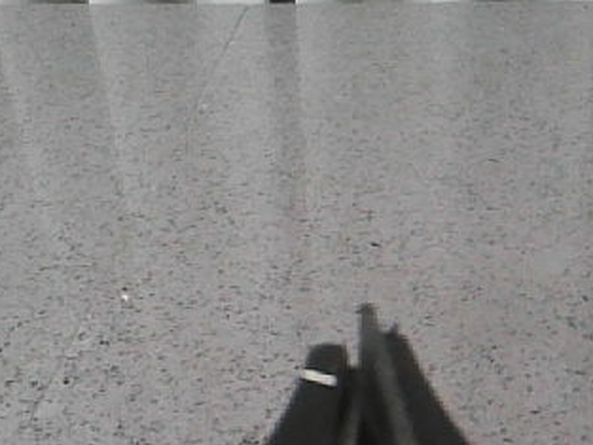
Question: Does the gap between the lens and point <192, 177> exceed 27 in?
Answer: No

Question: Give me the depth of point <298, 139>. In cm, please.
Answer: Somewhere near 54.6 cm.

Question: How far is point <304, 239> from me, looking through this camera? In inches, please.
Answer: About 17.8 in from the camera.

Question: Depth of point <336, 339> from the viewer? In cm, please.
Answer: Roughly 38.7 cm from the viewpoint.

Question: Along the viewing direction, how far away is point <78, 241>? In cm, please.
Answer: Maybe 46.3 cm.

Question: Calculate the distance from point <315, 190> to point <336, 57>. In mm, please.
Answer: 190 mm

